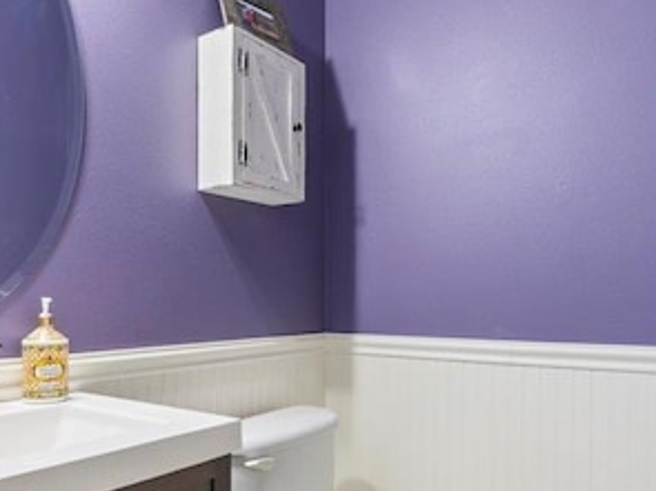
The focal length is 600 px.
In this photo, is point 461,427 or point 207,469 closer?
point 207,469

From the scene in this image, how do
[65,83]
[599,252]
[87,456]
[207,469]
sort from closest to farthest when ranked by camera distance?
[87,456], [207,469], [65,83], [599,252]

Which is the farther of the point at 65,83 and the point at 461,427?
the point at 461,427

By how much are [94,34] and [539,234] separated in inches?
49.3

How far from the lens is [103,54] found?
1.40 m

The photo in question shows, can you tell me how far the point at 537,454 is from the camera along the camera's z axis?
1.67m

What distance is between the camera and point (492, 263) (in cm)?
178

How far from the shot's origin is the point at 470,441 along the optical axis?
5.81ft

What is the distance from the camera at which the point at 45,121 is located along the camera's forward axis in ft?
4.18

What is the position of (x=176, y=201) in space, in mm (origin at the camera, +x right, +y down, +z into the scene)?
(-392, -109, 1545)

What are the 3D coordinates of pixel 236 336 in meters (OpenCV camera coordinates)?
(-0.26, 0.26, 1.69)

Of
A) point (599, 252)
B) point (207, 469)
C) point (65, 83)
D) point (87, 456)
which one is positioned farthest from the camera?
point (599, 252)

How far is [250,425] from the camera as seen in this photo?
145cm

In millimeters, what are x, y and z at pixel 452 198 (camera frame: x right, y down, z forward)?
(370, -134, 1857)

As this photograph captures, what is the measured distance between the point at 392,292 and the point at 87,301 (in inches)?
38.5

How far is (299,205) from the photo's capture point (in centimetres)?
198

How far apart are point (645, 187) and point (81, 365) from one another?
1.44 m

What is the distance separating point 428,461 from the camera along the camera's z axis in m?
1.83

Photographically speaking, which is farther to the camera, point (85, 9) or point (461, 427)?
point (461, 427)

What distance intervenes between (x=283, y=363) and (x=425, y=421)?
48 centimetres

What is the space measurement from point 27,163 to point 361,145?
1.10 m

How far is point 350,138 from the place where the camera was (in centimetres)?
208

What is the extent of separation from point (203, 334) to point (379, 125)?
91 cm
